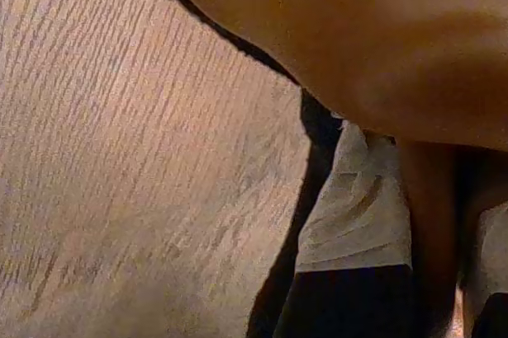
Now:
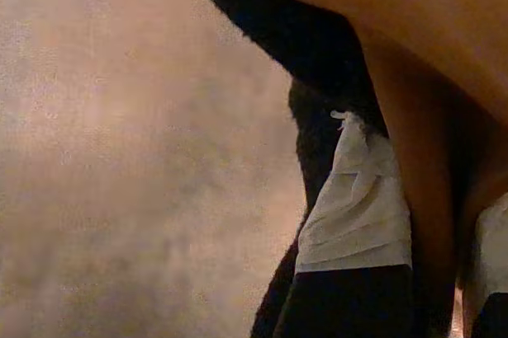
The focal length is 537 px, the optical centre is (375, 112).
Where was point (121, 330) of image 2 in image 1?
[162, 313]
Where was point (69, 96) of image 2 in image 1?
[157, 84]
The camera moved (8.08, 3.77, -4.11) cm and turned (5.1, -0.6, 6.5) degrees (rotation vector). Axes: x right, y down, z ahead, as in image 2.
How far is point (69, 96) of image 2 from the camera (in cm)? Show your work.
Match in image 1: (157, 84)
Lens distortion: small
With the camera's turn undone = (157, 84) rotated by (-5.1, 0.6, -6.5) degrees = (164, 156)
Disparity in x = 164 - 69 = 95 px
Pixels from centre = 164 - 375 = -211 px
Depth = (focal length · move right - pixels from centre · move ahead) / disparity = (537 · 8.08 - (-211) · (-4.11)) / 95 = (4338.96 - 867.21) / 95 = 3471.75 / 95 = 36.5 cm
